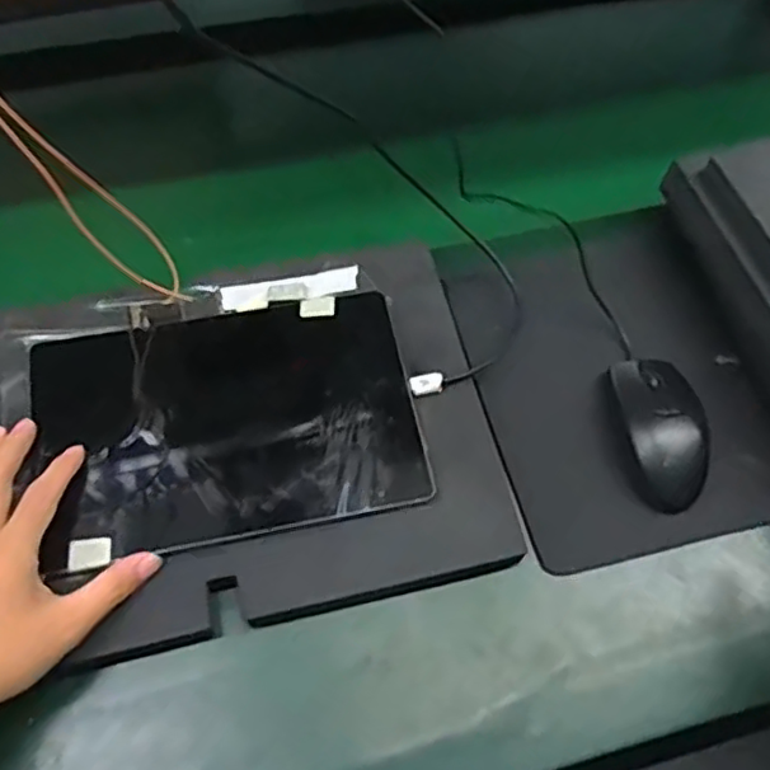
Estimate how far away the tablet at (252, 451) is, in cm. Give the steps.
Edges: (22, 471), (409, 393)
Physical span ≈ 26.6 cm
Span in the image = √((409 - 22)² + (471 - 393)²) = 395 px
Focal length ≈ 770 px
Depth = focal length × physical span / span in the image = 770 × 26.6 / 395 = 51.9 cm
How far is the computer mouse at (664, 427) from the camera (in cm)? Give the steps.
Edges: (635, 358), (681, 511)
Physical span ≈ 11.7 cm
Span in the image = √((681 - 635)² + (511 - 358)²) = 160 px
Depth = focal length × physical span / span in the image = 770 × 11.7 / 160 = 56.3 cm
